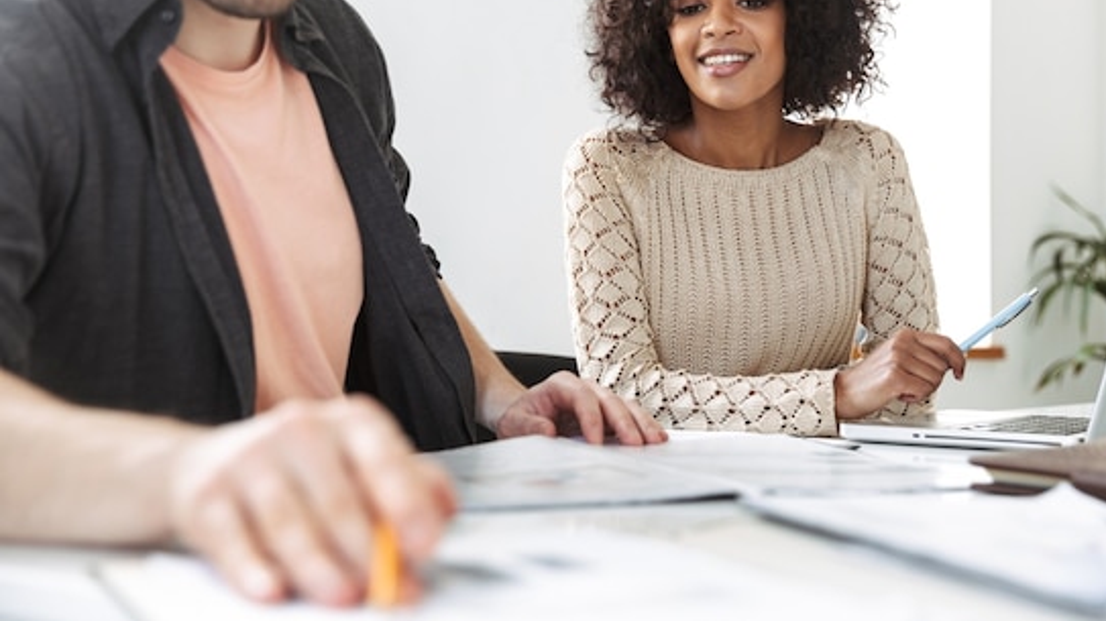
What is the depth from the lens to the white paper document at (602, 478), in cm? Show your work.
Edge pixels: (458, 500), (737, 490)
Actual size across the line of sight ≈ 19.2 cm
Size in the image = √((737 − 458)² + (500 − 490)²) = 279 px
Focal length ≈ 1490 px
Distance from the camera = focal length × actual size / size in the image = 1490 × 19.2 / 279 = 102.5 cm
